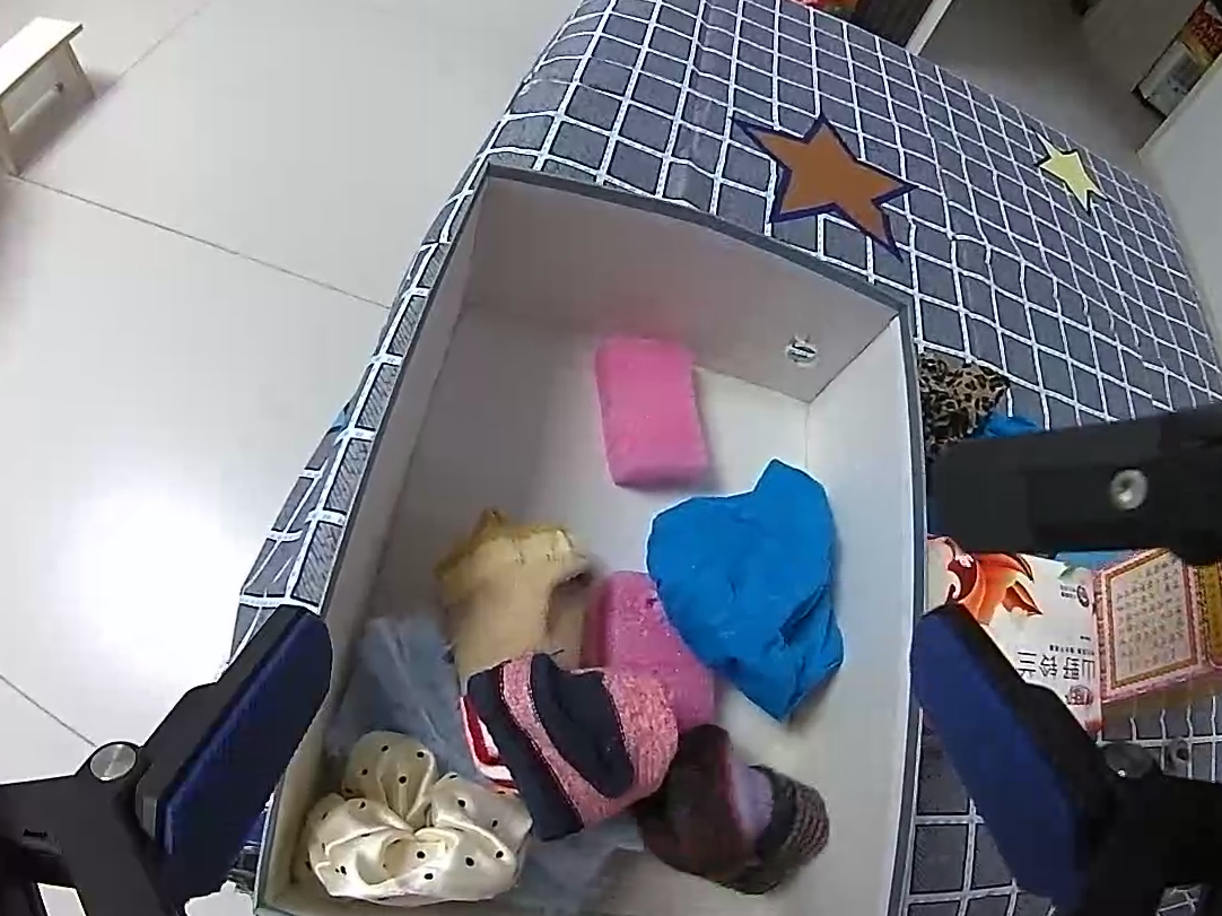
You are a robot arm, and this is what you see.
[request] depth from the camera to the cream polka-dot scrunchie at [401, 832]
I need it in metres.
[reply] It's 0.168 m away.
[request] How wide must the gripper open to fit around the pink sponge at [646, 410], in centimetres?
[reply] That'd be about 4.6 cm.
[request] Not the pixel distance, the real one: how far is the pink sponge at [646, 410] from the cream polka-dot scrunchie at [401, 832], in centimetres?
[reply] Somewhere around 21.4 cm.
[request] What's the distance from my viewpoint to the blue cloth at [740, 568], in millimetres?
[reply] About 266 mm.
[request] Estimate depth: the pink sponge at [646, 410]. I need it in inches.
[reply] Roughly 12.8 in from the viewpoint.
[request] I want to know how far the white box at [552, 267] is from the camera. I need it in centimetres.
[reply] The depth is 31.9 cm.
